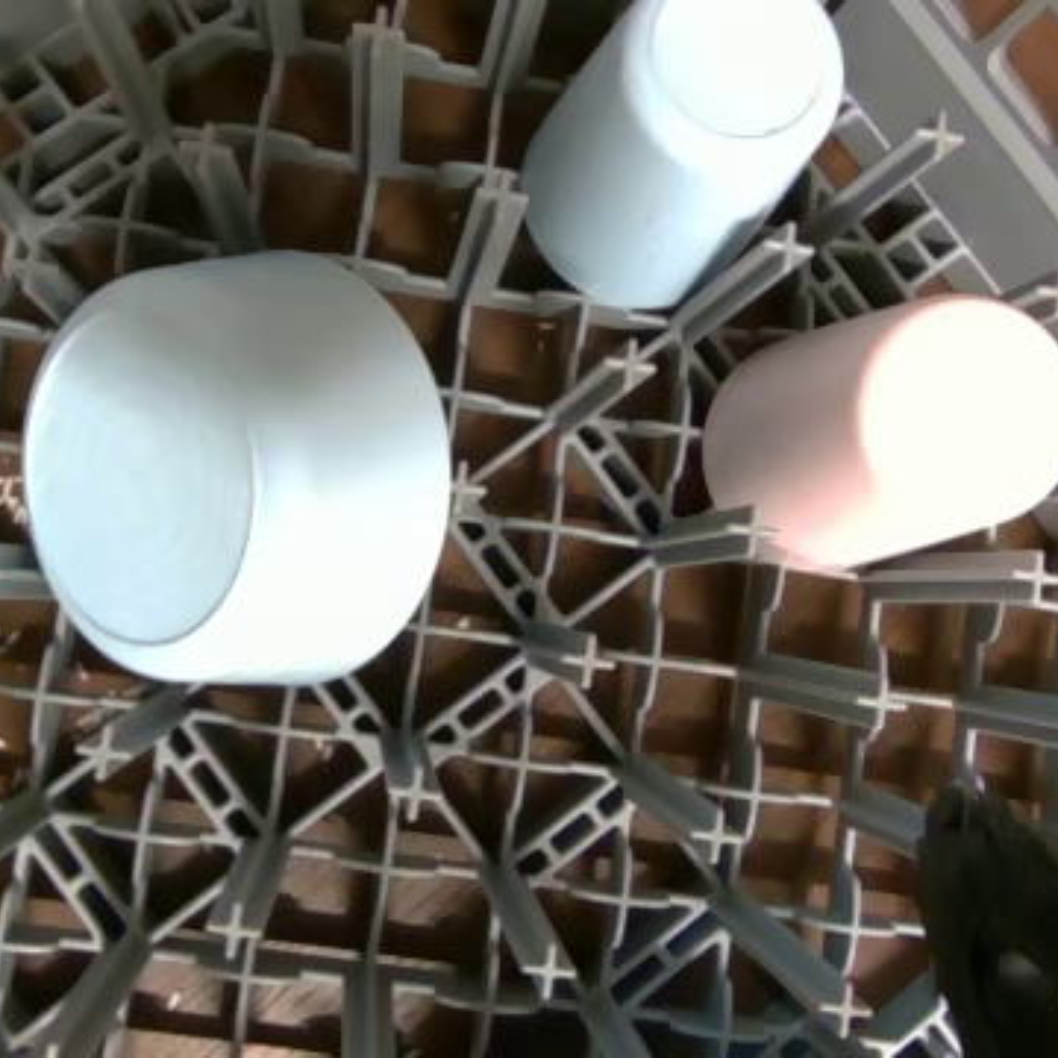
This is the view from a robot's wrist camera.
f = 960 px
need width of the white cup at (236, 430)
10.9 centimeters

